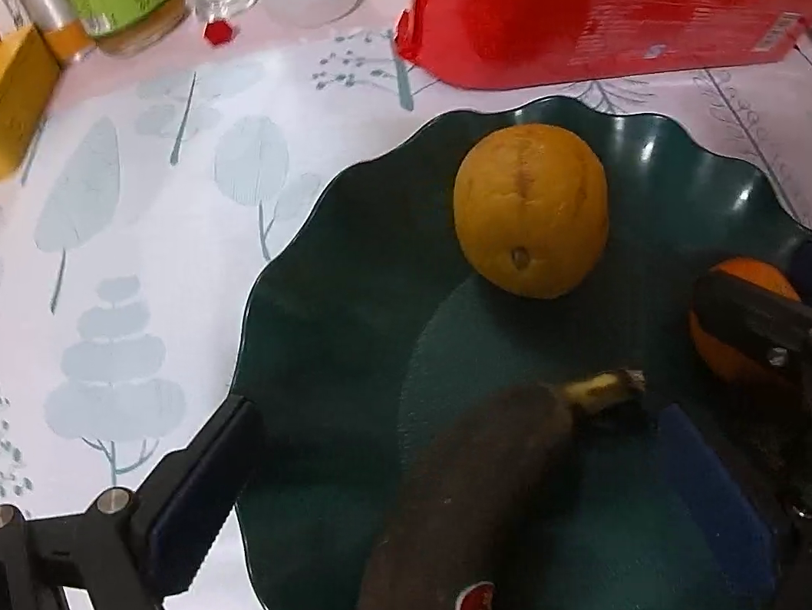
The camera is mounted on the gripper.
**Question:** Which half of the photo should I crop off to remove the large yellow-orange fruit near (531, 213), left or right?
(A) right
(B) left
**Answer:** (A)

**Question:** Splitting the image down the middle, would the left piece hold less or more of the large yellow-orange fruit near (531, 213) than the right piece?
(A) more
(B) less
**Answer:** (B)

